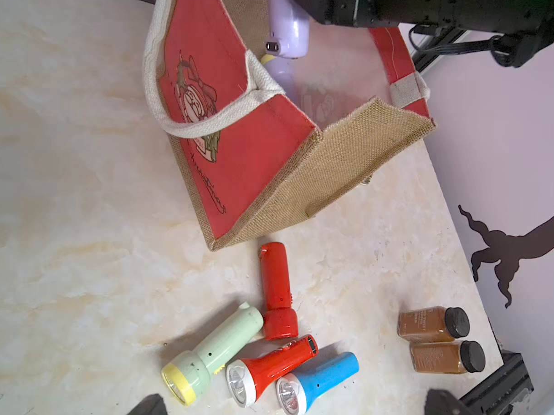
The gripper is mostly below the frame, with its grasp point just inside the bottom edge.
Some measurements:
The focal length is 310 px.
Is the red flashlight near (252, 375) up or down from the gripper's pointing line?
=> Down.
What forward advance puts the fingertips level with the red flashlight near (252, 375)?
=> About 17.6 centimetres.
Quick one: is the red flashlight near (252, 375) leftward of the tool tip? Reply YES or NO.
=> YES
